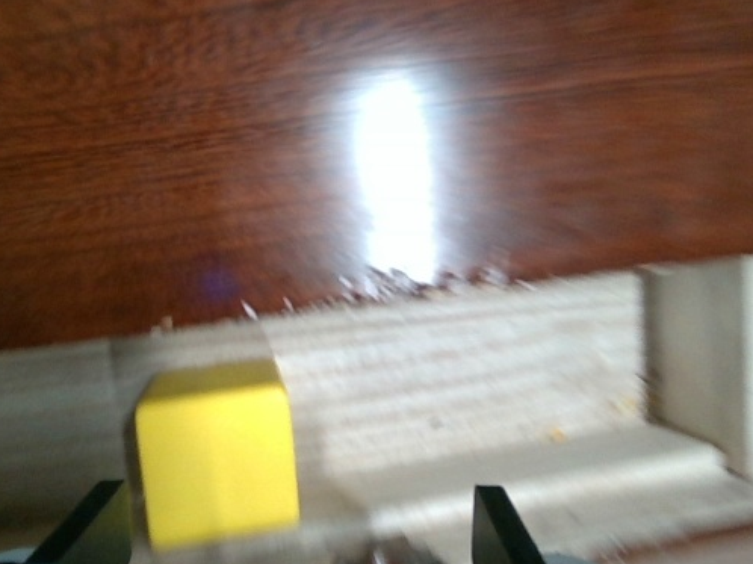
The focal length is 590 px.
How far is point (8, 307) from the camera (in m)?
0.14
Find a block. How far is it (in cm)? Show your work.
Pixel: (215, 439)
Edges: (139, 463), (292, 445)
Span in the image = sqrt((292 - 139)^2 + (463 - 445)^2) = 154 px
Real span ≈ 5.0 cm
Depth = focal length * real span / span in the image = 590 * 5.0 / 154 = 19.2 cm
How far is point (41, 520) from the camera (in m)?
0.23
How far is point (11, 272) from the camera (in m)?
0.14
